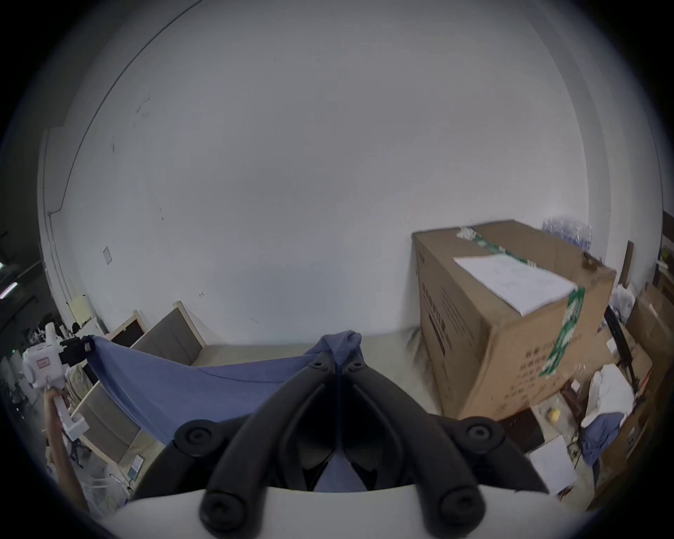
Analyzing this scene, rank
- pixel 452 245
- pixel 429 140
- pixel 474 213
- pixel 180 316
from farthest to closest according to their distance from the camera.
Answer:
pixel 180 316 → pixel 474 213 → pixel 429 140 → pixel 452 245

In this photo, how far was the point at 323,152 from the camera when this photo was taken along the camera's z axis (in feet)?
2.427

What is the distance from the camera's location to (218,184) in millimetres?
828

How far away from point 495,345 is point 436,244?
1.464 ft

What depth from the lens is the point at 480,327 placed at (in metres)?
0.293

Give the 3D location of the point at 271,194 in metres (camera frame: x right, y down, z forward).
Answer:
(-0.293, -0.337, 0.831)

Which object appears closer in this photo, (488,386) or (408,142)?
(488,386)

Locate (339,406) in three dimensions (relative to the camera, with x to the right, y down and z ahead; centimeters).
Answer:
(0.1, 6.7, 8.3)

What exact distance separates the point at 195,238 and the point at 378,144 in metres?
1.065

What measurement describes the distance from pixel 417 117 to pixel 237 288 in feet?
4.067

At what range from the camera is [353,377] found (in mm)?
79

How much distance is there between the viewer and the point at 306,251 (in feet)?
3.018

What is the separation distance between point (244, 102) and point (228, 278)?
0.931 metres

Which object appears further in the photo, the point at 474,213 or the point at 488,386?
the point at 474,213

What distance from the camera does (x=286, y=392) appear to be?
2.68 inches

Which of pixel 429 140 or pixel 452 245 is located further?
pixel 429 140

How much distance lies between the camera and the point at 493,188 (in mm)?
684

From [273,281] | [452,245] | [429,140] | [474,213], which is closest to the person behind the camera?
[452,245]

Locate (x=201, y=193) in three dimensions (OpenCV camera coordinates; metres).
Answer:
(-0.712, -0.402, 0.852)

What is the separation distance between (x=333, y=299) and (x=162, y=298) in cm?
138.3

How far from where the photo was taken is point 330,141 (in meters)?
0.718

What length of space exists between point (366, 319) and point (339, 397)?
3.203 feet

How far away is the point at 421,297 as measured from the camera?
0.880 m
